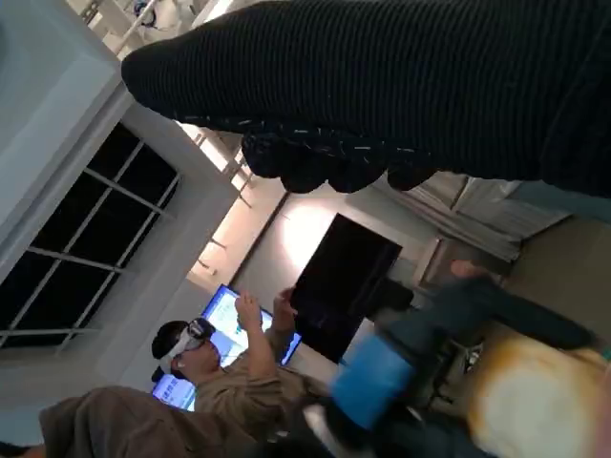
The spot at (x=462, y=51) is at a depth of 3 in.
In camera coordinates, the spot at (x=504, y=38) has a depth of 3 in.
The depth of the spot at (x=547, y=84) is 3 in.
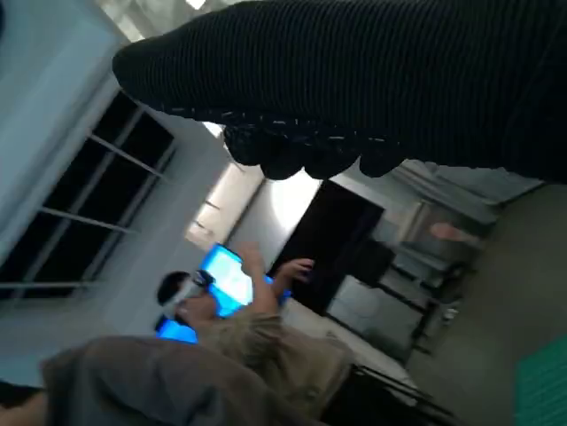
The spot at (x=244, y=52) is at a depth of 3 in.
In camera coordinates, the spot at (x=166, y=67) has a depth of 3 in.
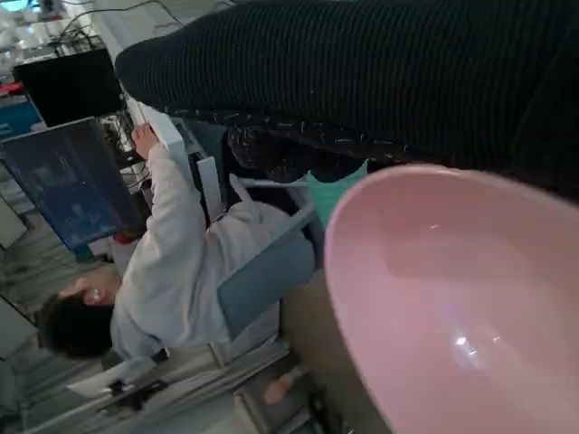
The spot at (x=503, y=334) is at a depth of 6 in.
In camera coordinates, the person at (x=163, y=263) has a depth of 36 in.
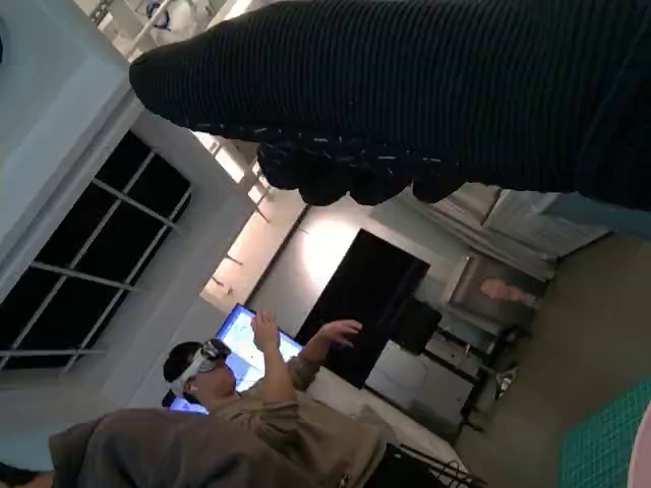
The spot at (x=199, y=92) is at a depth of 3 in.
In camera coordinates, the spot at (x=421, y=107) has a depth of 3 in.
